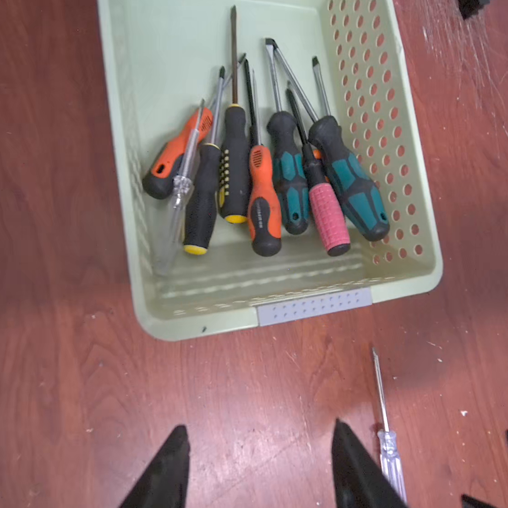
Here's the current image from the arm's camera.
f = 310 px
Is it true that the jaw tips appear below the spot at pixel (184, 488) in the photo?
No.

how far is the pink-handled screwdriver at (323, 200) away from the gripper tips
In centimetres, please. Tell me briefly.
About 18.9 cm.

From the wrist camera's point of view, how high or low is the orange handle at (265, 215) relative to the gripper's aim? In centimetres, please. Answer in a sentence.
Offset is 0.7 cm up.

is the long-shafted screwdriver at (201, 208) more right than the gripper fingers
No.

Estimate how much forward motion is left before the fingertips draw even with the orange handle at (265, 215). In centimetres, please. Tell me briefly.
15.9 cm ahead.

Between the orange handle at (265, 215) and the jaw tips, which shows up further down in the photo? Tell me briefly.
In the photo, the jaw tips appear further down.

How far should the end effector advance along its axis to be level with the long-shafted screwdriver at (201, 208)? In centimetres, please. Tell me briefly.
Roughly 16.7 cm.

